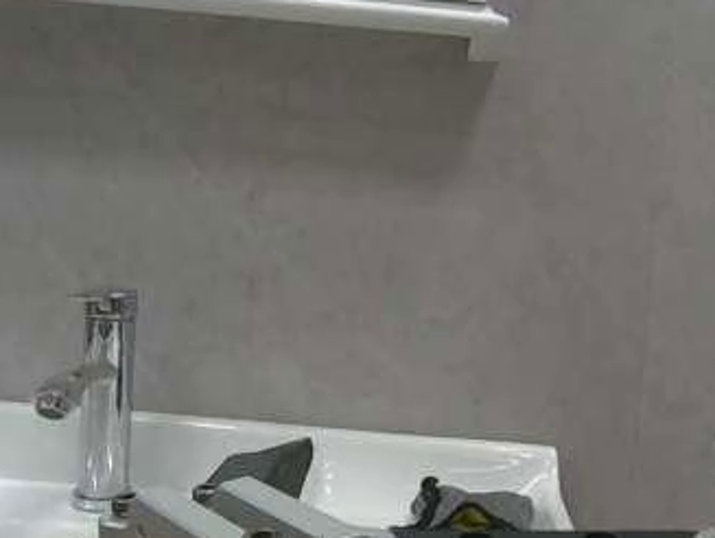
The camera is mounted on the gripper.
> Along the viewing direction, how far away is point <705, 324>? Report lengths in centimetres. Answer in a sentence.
From the viewpoint of this photo, point <705, 324> is 77.3 centimetres away.
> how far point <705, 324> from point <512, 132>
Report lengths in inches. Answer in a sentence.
The straight-line distance between point <705, 324> and point <512, 132> is 10.2 inches.
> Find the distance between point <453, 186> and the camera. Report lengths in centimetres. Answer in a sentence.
Seen from the camera, point <453, 186> lies at a depth of 79.5 centimetres.
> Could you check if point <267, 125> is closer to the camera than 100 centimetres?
yes
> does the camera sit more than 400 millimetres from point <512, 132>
yes
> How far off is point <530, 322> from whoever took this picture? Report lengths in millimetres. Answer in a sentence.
The estimated depth of point <530, 322> from the camera is 792 millimetres.
